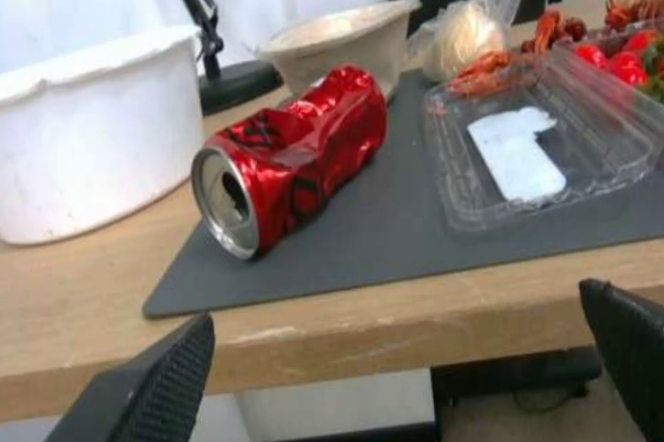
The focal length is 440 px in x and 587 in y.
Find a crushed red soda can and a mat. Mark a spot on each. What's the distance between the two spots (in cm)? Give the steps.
Crushed red soda can: pixel (289, 169), depth: about 25.7 cm
Mat: pixel (395, 242), depth: about 25.2 cm
Difference in the image plane: about 6.9 cm
Depth difference = 25.7 - 25.2 = 0.5 cm
Straight-line distance = sqrt(difference in the image plane^2 + depth difference^2) = sqrt(6.9^2 + 0.5^2) = 6.9 cm
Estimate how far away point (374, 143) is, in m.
0.329
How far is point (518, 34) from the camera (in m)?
0.600
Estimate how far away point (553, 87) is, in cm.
33.9
